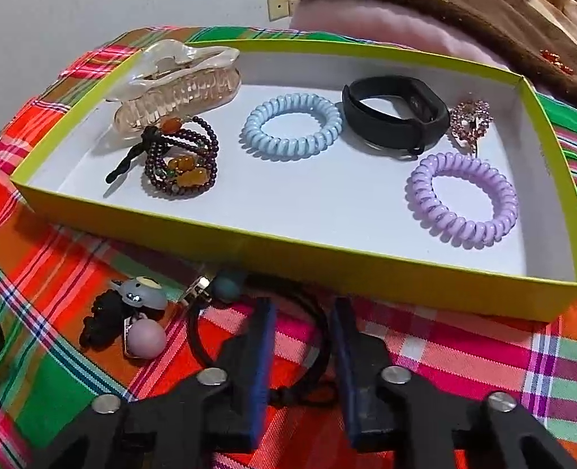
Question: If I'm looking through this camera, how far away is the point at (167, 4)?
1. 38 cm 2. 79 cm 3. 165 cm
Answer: 2.

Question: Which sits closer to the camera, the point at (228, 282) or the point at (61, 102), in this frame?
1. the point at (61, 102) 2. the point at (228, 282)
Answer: 2.

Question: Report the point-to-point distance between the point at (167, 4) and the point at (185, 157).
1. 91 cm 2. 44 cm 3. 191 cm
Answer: 1.

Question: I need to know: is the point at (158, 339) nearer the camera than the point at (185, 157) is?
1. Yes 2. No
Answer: 1.

